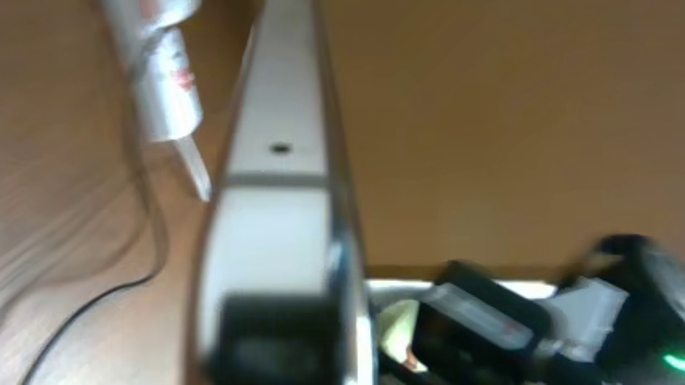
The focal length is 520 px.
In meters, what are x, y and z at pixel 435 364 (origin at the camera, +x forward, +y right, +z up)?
(0.209, 0.036, -0.068)

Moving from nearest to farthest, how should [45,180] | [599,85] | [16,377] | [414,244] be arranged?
[16,377]
[45,180]
[599,85]
[414,244]

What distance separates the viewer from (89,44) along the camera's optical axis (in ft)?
1.304

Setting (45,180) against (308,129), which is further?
(45,180)

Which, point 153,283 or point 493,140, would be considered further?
point 493,140

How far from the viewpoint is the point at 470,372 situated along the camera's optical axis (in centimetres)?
19.6

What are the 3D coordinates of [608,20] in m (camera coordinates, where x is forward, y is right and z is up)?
(0.715, 0.348, 0.227)

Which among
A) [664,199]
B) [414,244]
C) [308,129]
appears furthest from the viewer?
[414,244]

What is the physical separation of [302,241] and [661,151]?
33.38 inches

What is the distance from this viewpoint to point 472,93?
0.791m

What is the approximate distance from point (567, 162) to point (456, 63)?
0.224m

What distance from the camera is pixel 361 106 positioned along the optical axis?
836 mm

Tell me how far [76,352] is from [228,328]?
1.164 feet

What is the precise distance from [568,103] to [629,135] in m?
0.097

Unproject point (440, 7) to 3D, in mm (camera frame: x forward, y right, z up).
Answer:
(748, 136, 261)

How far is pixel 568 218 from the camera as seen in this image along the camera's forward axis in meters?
0.847

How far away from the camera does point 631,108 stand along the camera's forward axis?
2.485 feet

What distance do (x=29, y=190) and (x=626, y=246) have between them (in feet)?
1.115

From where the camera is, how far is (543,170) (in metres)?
0.821

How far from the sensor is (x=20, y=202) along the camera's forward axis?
0.313 metres

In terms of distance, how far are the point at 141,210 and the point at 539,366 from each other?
1.204 ft

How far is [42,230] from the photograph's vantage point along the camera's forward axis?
329 mm
